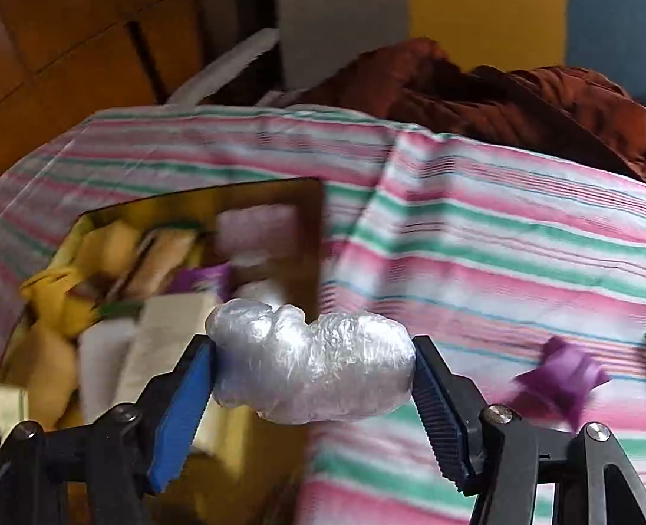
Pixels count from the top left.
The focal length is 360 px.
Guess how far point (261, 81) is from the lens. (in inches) 40.1 in
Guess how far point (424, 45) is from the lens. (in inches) 18.8 in
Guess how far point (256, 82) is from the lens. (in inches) 40.3 in
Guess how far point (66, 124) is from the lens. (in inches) 31.8 in
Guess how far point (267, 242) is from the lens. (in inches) 11.1 in
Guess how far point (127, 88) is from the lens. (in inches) 38.3 in
